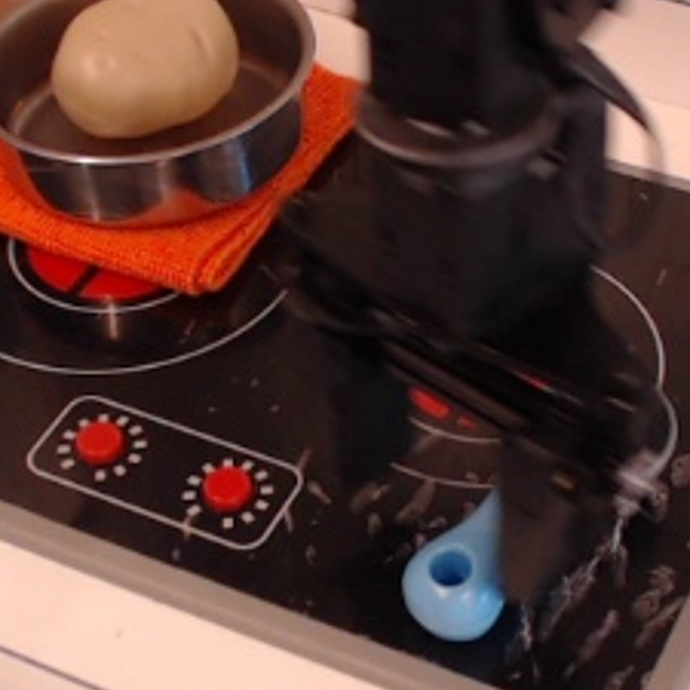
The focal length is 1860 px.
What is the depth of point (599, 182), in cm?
38.9
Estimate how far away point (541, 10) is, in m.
0.337
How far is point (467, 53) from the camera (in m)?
0.343
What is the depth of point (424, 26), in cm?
34.4
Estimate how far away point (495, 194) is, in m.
0.365
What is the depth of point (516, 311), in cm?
38.5
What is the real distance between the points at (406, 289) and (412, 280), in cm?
0.4
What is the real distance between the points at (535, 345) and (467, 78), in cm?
5.9
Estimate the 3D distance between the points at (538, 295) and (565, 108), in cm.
4.1
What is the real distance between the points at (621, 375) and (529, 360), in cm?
1.9
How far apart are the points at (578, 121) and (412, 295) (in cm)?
4.9
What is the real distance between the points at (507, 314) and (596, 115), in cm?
4.4
